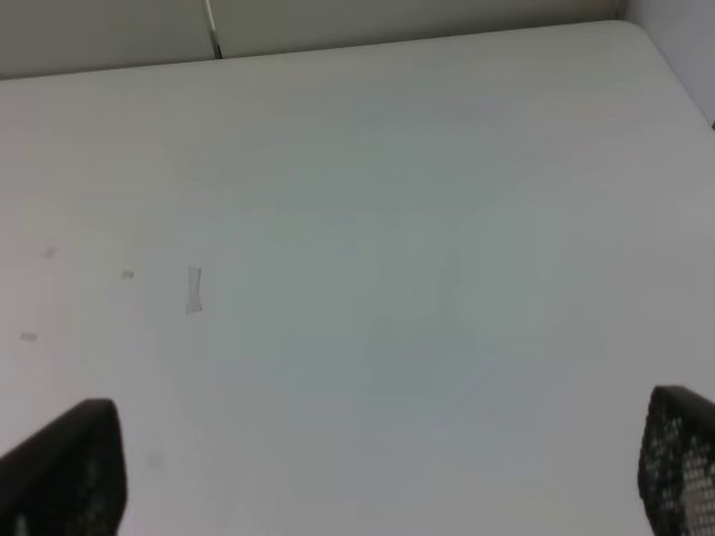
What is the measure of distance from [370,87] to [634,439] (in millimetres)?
378

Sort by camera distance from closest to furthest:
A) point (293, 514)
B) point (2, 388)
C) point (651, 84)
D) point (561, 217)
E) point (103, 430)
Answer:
point (103, 430), point (293, 514), point (2, 388), point (561, 217), point (651, 84)

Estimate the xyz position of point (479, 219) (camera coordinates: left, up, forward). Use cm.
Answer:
(-8.9, 3.7, 50.8)

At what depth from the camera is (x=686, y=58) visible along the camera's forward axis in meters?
0.605

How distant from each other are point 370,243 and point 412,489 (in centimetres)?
18.5

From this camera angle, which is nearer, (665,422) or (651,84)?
(665,422)

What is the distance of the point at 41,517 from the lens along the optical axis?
8.6 cm

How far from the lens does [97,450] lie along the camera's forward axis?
0.099 meters

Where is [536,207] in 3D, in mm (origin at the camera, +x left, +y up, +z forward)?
(-133, 47, 514)

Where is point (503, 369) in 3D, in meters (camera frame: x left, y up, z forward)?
(-0.088, -0.062, 0.423)

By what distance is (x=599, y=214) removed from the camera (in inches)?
19.95

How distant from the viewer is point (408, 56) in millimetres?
650

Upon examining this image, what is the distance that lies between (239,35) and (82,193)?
0.221 meters

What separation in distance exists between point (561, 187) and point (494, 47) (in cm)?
19.9

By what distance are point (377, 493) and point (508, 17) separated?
1.632 feet

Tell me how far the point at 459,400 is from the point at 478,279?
9.6cm

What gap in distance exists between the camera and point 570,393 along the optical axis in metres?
0.410

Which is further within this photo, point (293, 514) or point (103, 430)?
point (293, 514)

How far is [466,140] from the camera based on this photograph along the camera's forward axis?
568mm

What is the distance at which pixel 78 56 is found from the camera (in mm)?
642

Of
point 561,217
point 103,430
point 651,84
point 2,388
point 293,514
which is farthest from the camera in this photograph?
point 651,84

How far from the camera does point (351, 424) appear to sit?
1.318 ft

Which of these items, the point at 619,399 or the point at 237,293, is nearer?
the point at 619,399
